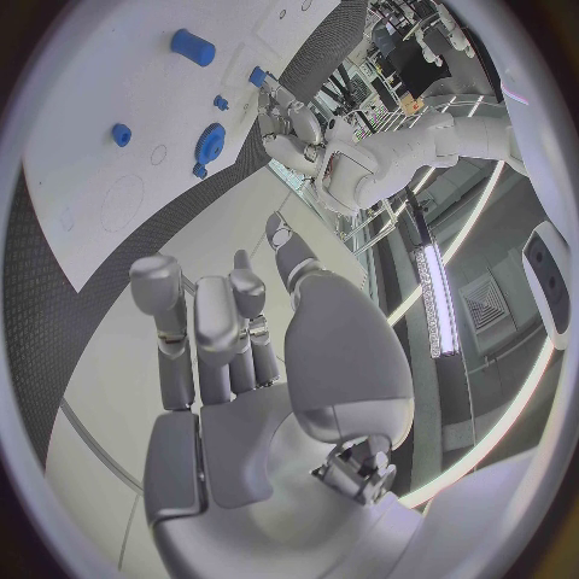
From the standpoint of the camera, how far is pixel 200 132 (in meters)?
0.182

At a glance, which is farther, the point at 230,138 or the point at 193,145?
the point at 230,138

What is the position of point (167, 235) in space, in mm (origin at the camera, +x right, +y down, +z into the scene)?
(-259, -94, 303)

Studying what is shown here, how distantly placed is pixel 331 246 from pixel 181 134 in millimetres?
1142

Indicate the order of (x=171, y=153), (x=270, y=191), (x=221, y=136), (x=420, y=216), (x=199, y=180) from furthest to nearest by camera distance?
(x=270, y=191) > (x=420, y=216) > (x=199, y=180) > (x=221, y=136) > (x=171, y=153)

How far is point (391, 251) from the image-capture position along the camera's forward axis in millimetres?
2263

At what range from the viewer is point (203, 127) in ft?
0.585

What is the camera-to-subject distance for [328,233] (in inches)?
45.75

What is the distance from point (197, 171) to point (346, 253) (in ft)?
3.919

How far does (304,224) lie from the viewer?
1110 millimetres

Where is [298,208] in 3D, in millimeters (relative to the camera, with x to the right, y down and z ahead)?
(109, -458, 1100)

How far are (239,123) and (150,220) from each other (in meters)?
0.221

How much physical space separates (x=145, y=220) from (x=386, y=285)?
2559mm

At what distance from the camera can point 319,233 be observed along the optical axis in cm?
114.4

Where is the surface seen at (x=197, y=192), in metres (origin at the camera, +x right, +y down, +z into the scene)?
(-0.192, -0.172, 0.311)

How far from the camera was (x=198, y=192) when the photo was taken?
0.318 metres

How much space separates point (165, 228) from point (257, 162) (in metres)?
0.437

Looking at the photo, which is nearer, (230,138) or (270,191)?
(230,138)

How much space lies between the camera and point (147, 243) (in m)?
0.241

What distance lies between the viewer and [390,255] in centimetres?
224.5

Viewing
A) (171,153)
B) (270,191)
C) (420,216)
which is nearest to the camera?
(171,153)

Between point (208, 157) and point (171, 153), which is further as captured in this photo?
point (208, 157)

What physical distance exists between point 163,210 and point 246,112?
215mm
